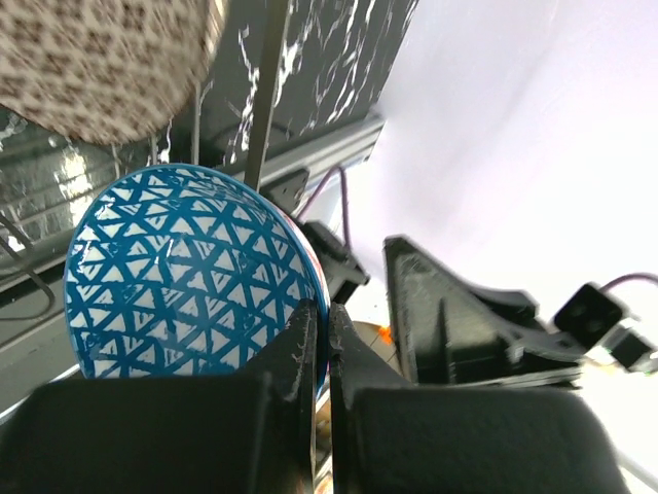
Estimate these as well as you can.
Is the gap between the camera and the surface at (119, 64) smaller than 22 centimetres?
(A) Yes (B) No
(A) Yes
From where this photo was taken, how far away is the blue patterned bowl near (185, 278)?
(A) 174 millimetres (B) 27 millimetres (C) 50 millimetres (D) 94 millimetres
(A) 174 millimetres
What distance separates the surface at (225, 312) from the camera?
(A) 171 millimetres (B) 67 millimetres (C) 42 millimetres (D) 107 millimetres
(A) 171 millimetres
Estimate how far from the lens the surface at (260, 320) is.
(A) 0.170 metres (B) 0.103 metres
(A) 0.170 metres
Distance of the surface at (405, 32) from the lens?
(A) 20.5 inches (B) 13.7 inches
(A) 20.5 inches
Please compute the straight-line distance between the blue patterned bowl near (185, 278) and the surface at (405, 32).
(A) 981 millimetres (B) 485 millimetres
(B) 485 millimetres
